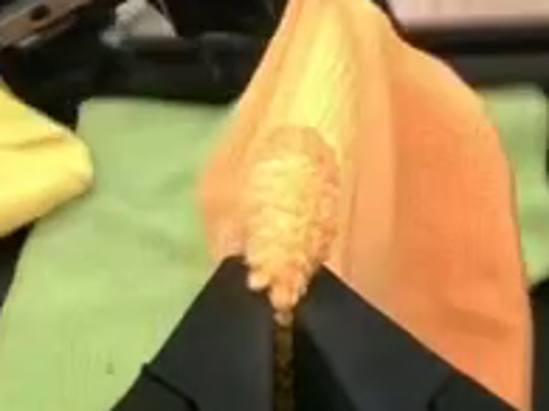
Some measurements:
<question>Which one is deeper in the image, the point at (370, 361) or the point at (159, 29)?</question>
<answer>point at (159, 29)</answer>
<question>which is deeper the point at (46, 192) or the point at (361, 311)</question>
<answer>point at (46, 192)</answer>
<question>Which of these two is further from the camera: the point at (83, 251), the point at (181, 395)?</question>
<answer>point at (83, 251)</answer>
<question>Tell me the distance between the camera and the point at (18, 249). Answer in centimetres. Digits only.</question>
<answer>52.4</answer>
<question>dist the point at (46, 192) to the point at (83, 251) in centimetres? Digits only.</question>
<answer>4.8</answer>
